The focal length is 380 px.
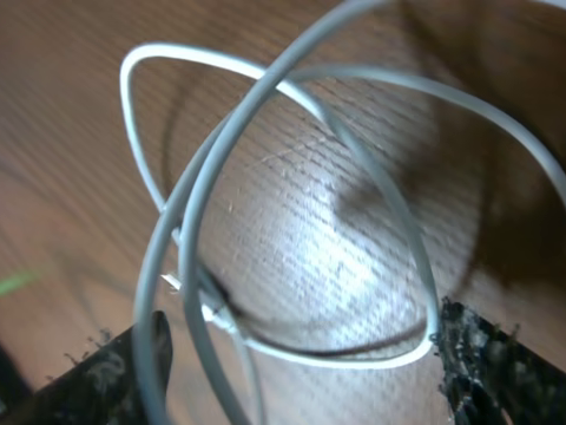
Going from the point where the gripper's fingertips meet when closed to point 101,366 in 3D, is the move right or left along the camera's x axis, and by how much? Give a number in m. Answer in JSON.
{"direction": "left", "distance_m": 0.034}

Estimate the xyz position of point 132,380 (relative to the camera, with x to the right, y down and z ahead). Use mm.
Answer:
(-27, 30, 70)

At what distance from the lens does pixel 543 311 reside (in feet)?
0.325

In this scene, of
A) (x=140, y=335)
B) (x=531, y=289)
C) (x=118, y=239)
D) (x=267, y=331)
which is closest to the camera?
(x=140, y=335)

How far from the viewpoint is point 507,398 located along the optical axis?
0.200 feet

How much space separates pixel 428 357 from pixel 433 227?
44 millimetres

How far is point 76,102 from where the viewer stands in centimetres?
17.7

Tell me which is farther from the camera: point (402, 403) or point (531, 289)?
point (402, 403)

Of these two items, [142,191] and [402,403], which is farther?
[142,191]

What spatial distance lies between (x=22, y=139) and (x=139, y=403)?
0.193m

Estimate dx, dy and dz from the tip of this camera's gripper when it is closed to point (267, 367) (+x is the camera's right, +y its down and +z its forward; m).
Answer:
(-0.009, 0.031, 0.066)

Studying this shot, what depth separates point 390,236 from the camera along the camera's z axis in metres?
0.116

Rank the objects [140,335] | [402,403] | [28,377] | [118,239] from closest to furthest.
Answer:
[140,335] < [402,403] < [118,239] < [28,377]

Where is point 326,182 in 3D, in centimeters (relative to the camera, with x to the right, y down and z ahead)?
(1.4, -1.0, 12.2)

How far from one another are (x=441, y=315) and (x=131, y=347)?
3.10 inches

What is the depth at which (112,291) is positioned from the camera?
206mm

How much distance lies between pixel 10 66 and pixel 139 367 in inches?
7.76

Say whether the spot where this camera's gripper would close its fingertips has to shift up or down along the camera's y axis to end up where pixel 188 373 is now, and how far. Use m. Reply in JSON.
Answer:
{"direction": "down", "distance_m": 0.045}

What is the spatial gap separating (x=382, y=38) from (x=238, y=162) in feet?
0.207

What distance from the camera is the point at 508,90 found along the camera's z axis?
0.295 feet

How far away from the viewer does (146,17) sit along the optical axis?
141 mm

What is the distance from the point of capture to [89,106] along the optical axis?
0.568ft

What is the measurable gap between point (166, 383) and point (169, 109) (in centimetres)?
10.1

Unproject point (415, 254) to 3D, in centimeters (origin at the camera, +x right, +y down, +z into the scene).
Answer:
(3.9, 1.2, 11.1)

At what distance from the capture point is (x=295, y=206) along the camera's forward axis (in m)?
0.131

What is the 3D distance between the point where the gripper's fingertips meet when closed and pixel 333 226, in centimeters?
4.5

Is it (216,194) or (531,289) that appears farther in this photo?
(216,194)
